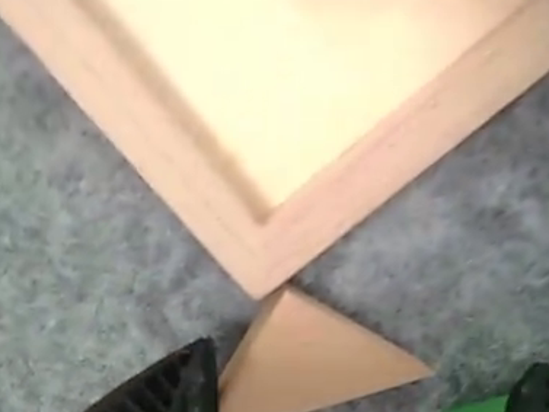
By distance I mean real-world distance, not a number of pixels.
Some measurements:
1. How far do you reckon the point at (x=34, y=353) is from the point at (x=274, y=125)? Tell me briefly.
About 6.2 centimetres, straight-line.
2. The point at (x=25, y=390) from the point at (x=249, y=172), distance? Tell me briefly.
About 6.1 centimetres, straight-line.
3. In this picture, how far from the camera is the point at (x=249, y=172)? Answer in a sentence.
It's roughly 12.0 centimetres from the lens.
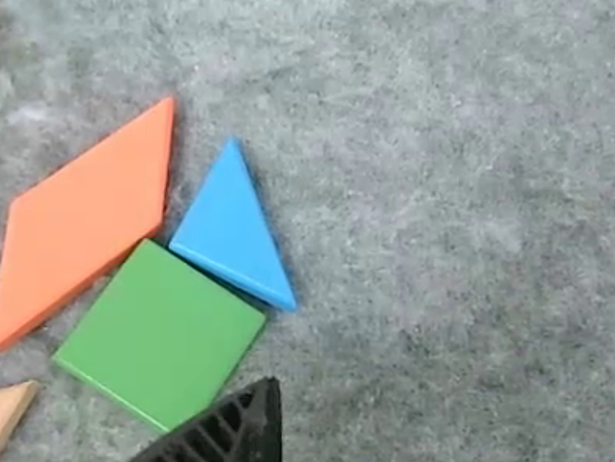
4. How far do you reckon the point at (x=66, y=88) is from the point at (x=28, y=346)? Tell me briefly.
About 6.8 centimetres, straight-line.
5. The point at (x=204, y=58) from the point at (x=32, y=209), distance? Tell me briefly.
About 6.2 centimetres, straight-line.
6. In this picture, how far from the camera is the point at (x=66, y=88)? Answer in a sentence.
It's roughly 19.1 centimetres from the lens.
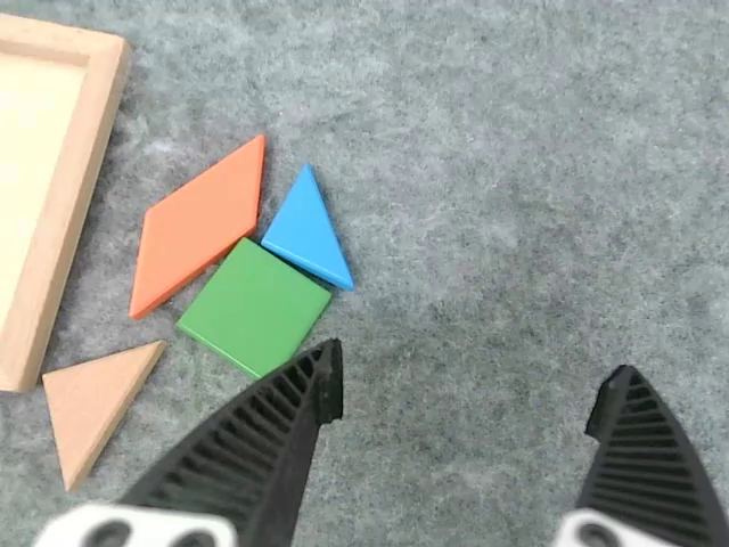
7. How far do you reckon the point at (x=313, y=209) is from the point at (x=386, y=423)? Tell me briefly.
About 7.7 centimetres, straight-line.
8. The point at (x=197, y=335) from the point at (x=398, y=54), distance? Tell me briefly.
About 13.2 centimetres, straight-line.
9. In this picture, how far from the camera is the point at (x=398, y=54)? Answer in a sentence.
It's roughly 20.5 centimetres from the lens.
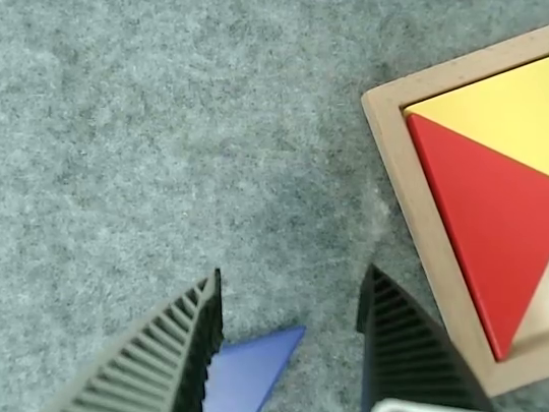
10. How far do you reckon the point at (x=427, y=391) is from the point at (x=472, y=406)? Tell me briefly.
About 0.8 centimetres, straight-line.
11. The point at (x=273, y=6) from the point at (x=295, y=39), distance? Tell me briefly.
About 1.6 centimetres, straight-line.
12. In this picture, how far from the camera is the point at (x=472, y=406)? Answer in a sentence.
It's roughly 7.8 centimetres from the lens.
